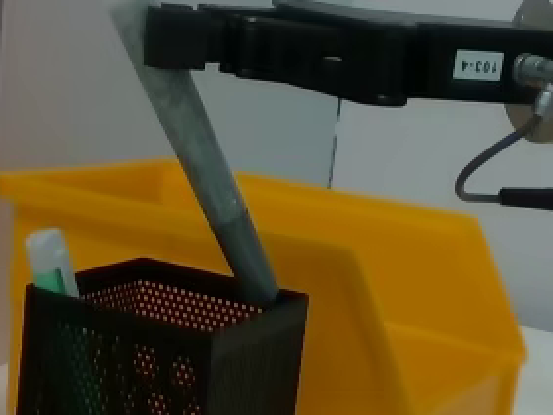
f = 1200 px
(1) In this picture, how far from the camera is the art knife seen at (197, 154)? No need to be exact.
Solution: 38 cm
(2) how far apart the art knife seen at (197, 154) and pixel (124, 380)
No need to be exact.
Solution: 8 cm
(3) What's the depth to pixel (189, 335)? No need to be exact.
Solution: 37 cm
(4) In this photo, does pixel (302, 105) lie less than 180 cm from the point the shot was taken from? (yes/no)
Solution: Yes
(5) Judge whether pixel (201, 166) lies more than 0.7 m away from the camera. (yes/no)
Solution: No
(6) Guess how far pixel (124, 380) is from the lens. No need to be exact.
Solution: 38 cm
